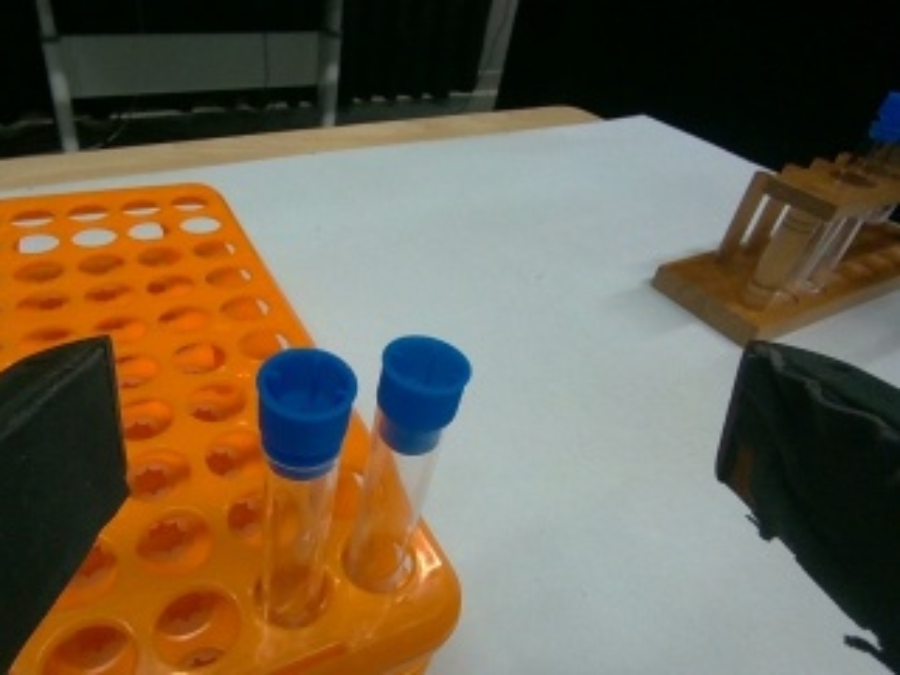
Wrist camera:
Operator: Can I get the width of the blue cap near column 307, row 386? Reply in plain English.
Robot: The blue cap near column 307, row 386: about 14mm.
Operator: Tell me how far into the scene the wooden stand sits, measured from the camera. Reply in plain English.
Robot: Its depth is about 323mm.
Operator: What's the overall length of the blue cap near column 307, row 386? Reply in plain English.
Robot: 22mm or so.
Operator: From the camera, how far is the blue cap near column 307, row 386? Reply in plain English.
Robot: About 102mm from the camera.
